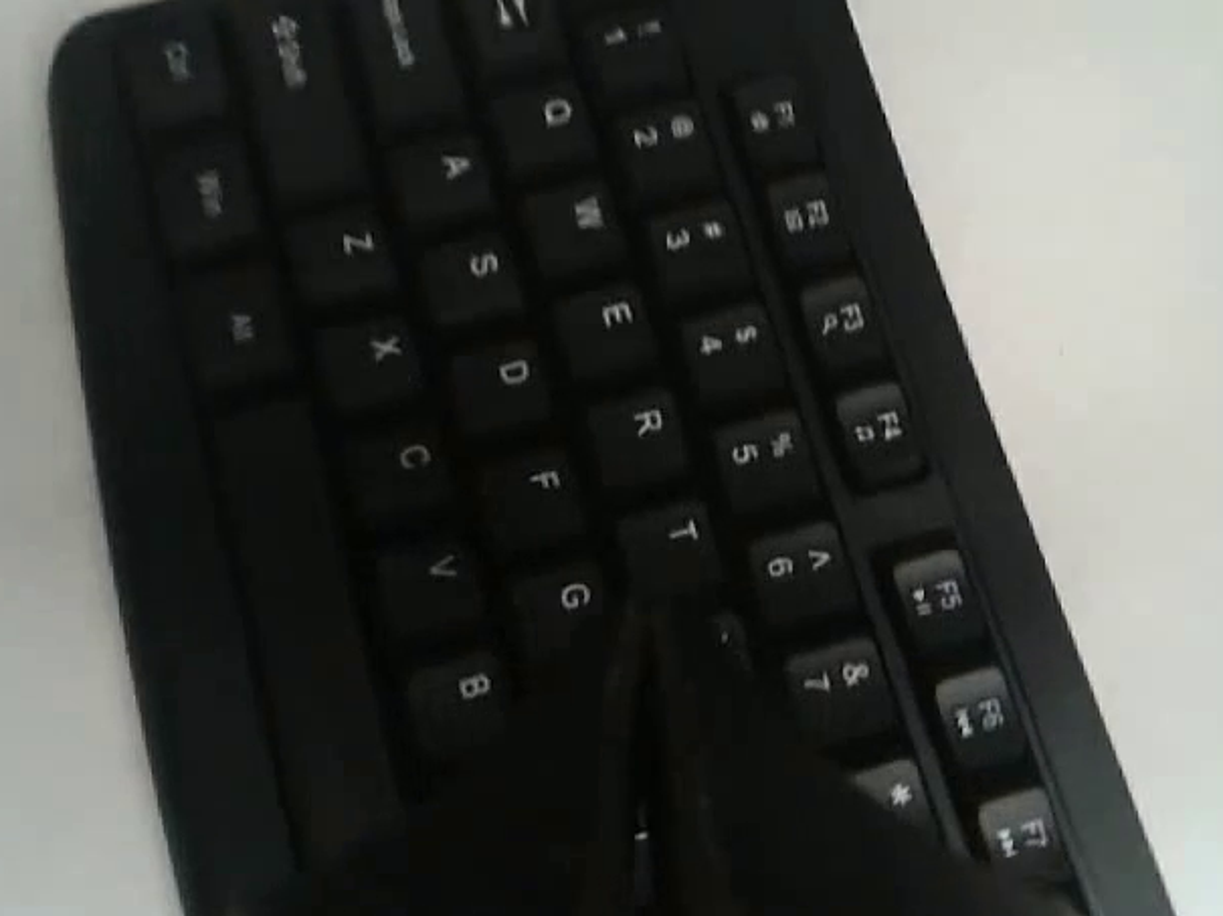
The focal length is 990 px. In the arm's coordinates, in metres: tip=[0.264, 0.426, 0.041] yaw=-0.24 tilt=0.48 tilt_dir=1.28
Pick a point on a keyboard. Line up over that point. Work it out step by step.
Keyboard: at (498, 318)
Spot straight below the gripper: (633, 692)
Offset right in the image ≈ -0.023 m
Offset up in the image ≈ 0.058 m
Image right, in the arm's axes = (cos(yaw), sin(yaw)) = (cos(-0.24), sin(-0.24)) = (0.971, -0.238)
Image up, in the arm's axes = (-sin(yaw), cos(yaw)) = (0.238, 0.971)
Move = offset right × image right + offset up × image up = -0.023 × (0.971, -0.238) + 0.058 × (0.238, 0.971) = (-0.009, 0.062) m
New position = tip + move = (0.264, 0.426) + (-0.009, 0.062) = (0.255, 0.488) m
Length of the move = √((-0.009)² + 0.062²) = 0.063 m
Already lined up (within 0.02 m)? 0.063 ≥ 0.02, so no
